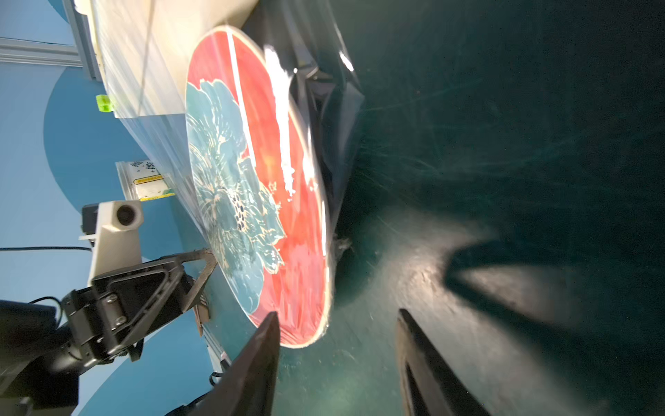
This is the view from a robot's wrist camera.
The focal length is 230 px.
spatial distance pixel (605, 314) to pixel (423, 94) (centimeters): 8
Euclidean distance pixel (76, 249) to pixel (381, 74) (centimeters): 84
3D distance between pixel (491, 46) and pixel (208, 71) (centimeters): 16
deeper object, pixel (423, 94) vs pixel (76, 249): pixel (76, 249)
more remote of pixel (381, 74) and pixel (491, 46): pixel (381, 74)
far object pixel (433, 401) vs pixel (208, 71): pixel (208, 71)
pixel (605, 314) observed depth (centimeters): 6
